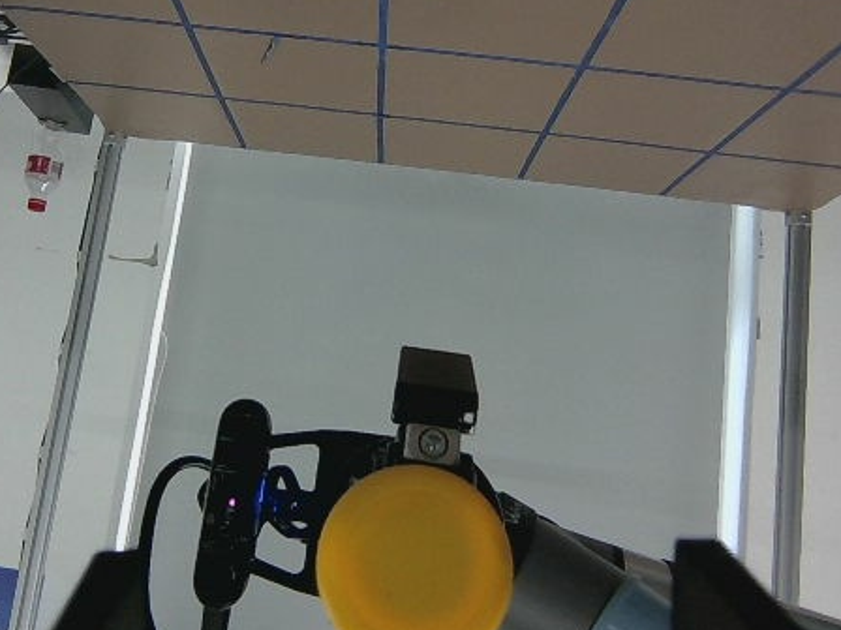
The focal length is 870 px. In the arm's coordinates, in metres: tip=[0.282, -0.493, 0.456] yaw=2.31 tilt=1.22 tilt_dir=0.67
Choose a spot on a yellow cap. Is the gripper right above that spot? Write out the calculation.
Yellow cap: at (413, 565)
Spot straight below the gripper: above the image
Error right in the image ≈ 0.012 m
Error up in the image ≈ -0.119 m
Image right, in the arm's axes = (cos(yaw), sin(yaw)) = (cos(2.31), sin(2.31)) = (-0.674, 0.739)
Image up, in the arm's axes = (-sin(yaw), cos(yaw)) = (-0.739, -0.674)
Move = error right · image right + error up · image up = 0.012 · (-0.674, 0.739) + (-0.119) · (-0.739, -0.674) = (0.080, 0.089) m
Goal = tip + move = (0.282, -0.493) + (0.080, 0.089) = (0.362, -0.404) m
Distance to move = √(0.080² + 0.089²) = 0.120 m
Lined up (within 0.02 m)? 0.120 ≥ 0.02, so no
